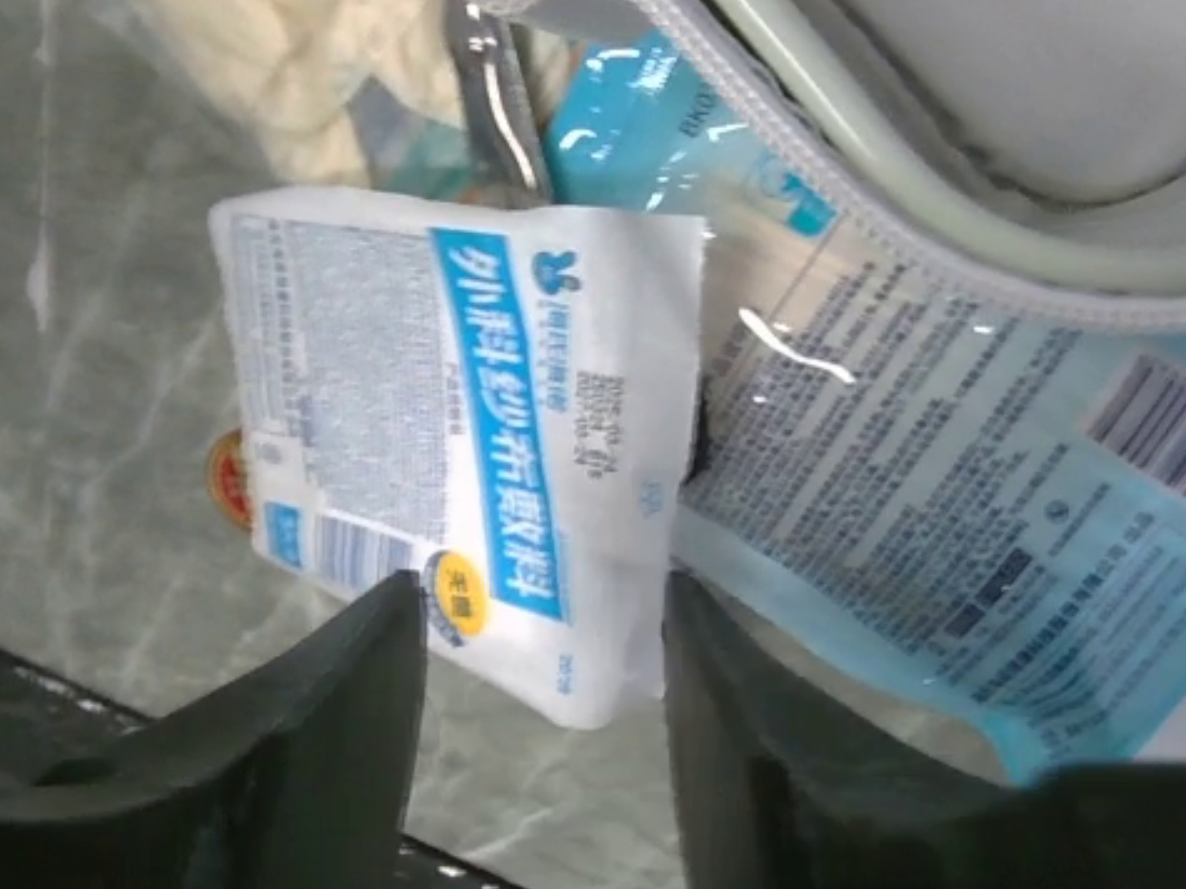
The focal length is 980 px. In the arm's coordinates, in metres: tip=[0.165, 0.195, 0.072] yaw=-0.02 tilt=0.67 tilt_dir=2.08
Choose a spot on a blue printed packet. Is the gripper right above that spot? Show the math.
Blue printed packet: pixel (1017, 520)
Going straight down, the gripper lands at: (614, 528)
Offset right in the picture ≈ 0.066 m
Offset up in the picture ≈ 0.004 m
Picture right, in the arm's axes = (cos(yaw), sin(yaw)) = (cos(-0.02), sin(-0.02)) = (1.000, -0.020)
Picture up, in the arm's axes = (-sin(yaw), cos(yaw)) = (0.020, 1.000)
Move = offset right × picture right + offset up × picture up = 0.066 × (1.000, -0.020) + 0.004 × (0.020, 1.000) = (0.066, 0.003) m
New position = tip + move = (0.165, 0.195) + (0.066, 0.003) = (0.231, 0.198) m
Distance to move = √(0.066² + 0.003²) = 0.066 m
Lined up (within 0.02 m)? 0.066 ≥ 0.02, so no
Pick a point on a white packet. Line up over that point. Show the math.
White packet: pixel (468, 378)
Going straight down, the gripper lands at: (614, 528)
Offset right in the picture ≈ -0.030 m
Offset up in the picture ≈ 0.024 m
Picture right, in the arm's axes = (cos(yaw), sin(yaw)) = (cos(-0.02), sin(-0.02)) = (1.000, -0.020)
Picture up, in the arm's axes = (-sin(yaw), cos(yaw)) = (0.020, 1.000)
Move = offset right × picture right + offset up × picture up = -0.030 × (1.000, -0.020) + 0.024 × (0.020, 1.000) = (-0.030, 0.025) m
New position = tip + move = (0.165, 0.195) + (-0.030, 0.025) = (0.135, 0.220) m
Distance to move = √((-0.030)² + 0.025²) = 0.039 m
Already lined up (within 0.02 m)? 0.039 ≥ 0.02, so no
